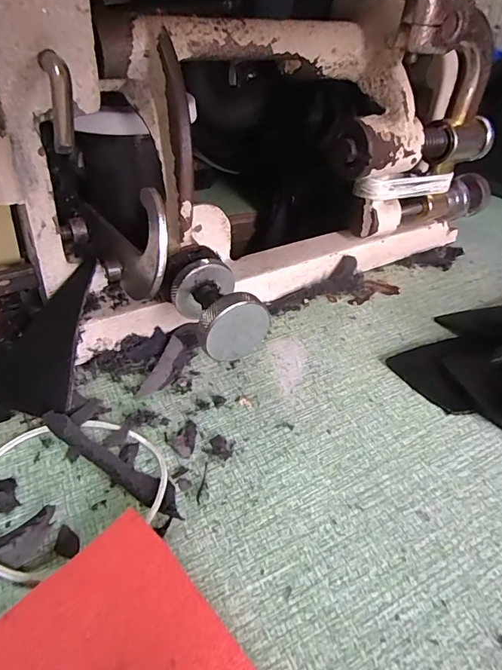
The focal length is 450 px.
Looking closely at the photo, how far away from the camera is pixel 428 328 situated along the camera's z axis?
0.212 metres

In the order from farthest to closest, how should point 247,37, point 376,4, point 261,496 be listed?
point 376,4 > point 247,37 > point 261,496

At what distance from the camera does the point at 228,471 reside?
0.146 metres

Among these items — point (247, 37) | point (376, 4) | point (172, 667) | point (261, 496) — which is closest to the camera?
point (172, 667)

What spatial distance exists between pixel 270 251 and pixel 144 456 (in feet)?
0.398

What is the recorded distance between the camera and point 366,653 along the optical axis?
111 mm

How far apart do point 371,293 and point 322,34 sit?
0.122 m

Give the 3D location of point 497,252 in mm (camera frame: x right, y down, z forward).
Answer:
(152, -52, 278)

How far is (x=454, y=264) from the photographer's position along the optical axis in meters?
0.263

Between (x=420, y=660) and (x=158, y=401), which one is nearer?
(x=420, y=660)

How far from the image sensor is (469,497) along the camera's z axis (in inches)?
5.70

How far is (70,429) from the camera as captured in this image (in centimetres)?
14.7

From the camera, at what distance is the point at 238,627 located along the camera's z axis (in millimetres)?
113

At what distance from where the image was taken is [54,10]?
0.407 ft

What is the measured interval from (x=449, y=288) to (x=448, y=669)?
0.584 feet

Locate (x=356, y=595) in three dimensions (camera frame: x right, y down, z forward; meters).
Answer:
(0.027, 0.066, 0.121)

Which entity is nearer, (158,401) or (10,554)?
(10,554)

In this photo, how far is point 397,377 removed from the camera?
0.606 feet

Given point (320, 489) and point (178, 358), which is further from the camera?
point (178, 358)

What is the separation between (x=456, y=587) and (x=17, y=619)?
0.108 metres

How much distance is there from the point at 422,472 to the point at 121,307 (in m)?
0.125

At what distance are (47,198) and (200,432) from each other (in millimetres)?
100

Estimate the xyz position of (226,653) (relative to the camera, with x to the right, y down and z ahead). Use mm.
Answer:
(-5, 64, 96)
